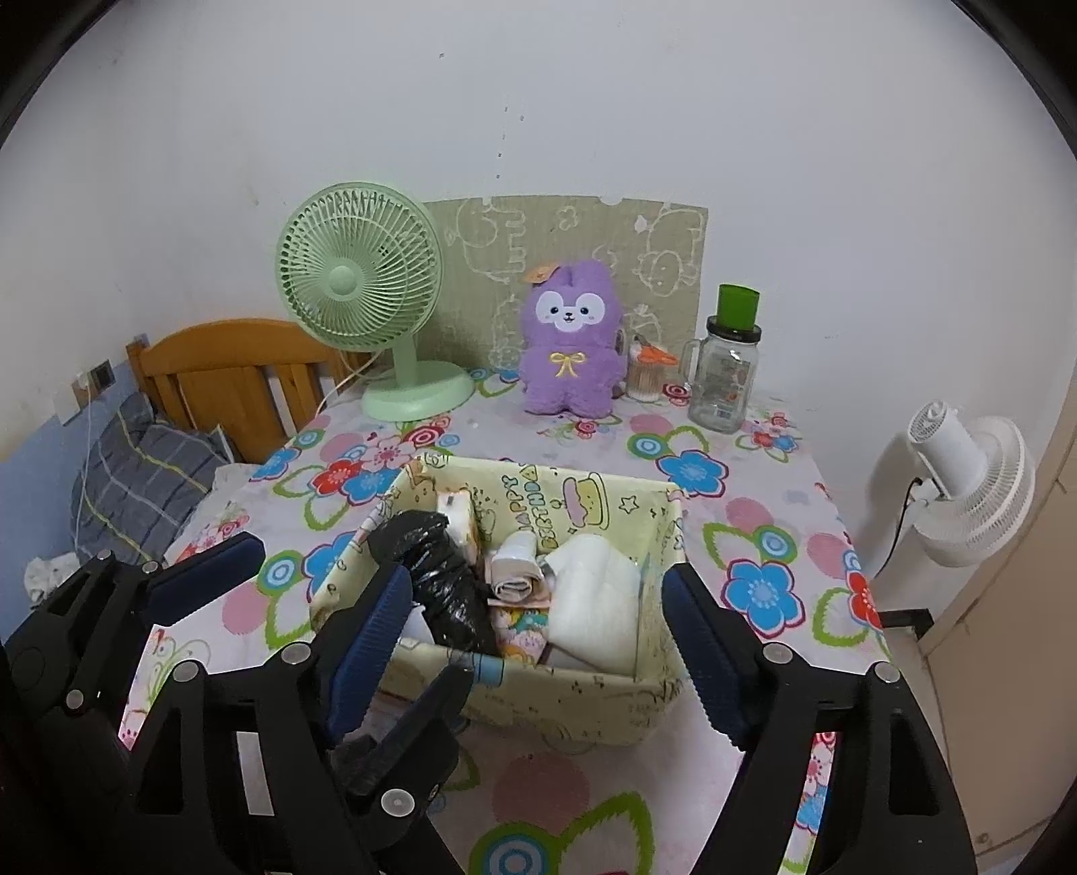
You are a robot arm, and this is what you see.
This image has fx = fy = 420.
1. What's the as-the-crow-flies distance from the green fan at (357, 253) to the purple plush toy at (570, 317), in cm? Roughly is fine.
28
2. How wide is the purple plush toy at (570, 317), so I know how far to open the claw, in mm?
120
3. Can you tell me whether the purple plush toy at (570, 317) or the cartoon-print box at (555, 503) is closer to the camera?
cartoon-print box
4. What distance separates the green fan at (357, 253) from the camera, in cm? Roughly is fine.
38
